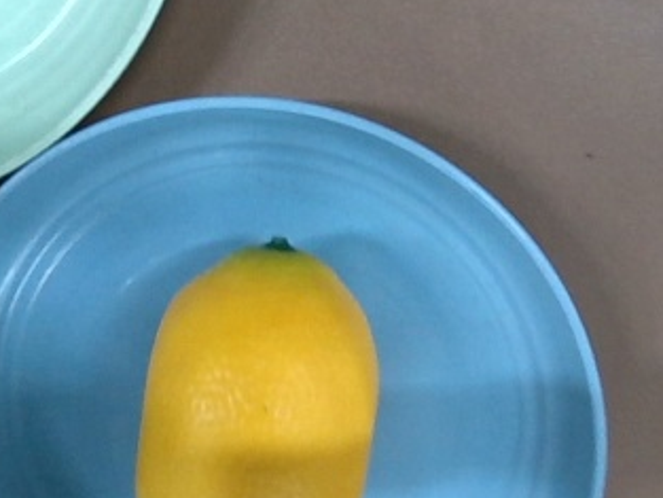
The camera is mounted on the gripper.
The lemon @ (257, 412) and the blue plate @ (494, 363) sit about 0.078m from each other.
Measured from the camera, the lemon @ (257, 412) is 0.189m away.
In this image, the depth of the surface at (106, 47) is roughly 0.214m.
